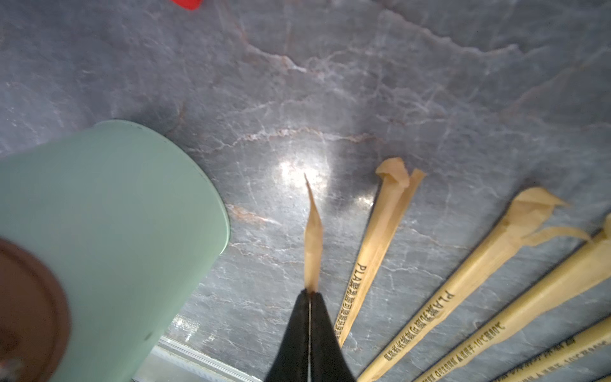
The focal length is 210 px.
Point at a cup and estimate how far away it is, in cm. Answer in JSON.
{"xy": [109, 215], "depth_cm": 8.3}
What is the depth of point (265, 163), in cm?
10.6
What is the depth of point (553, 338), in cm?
11.4
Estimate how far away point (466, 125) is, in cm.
7.4
